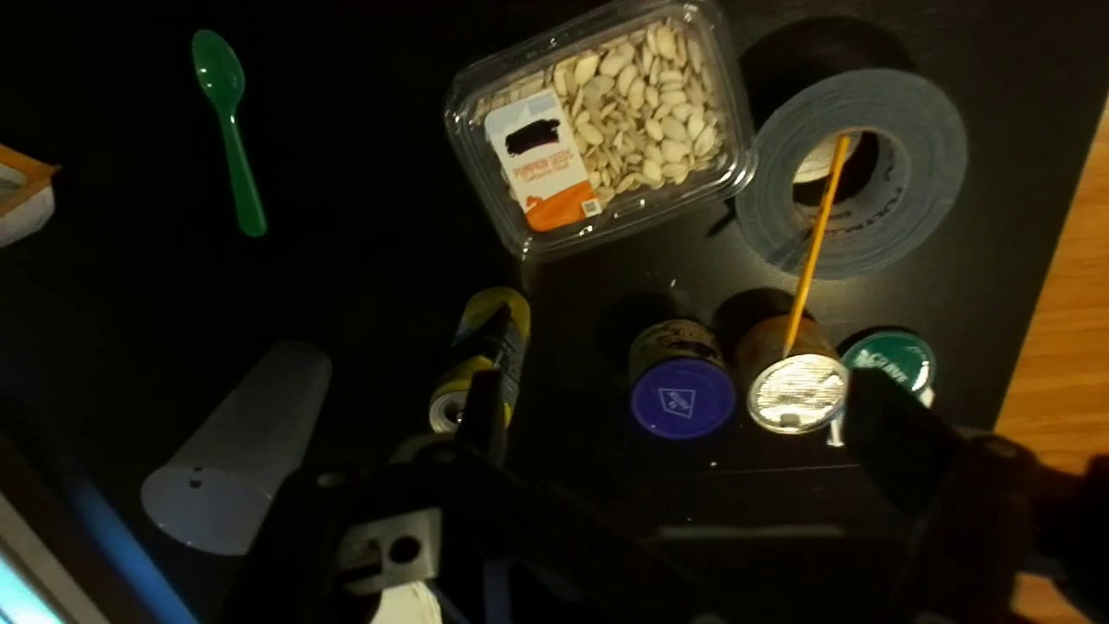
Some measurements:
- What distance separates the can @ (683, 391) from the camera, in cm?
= 53.0
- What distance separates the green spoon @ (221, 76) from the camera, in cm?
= 45.1
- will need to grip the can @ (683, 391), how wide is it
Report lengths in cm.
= 8.2
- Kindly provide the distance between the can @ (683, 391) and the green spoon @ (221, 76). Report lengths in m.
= 0.422
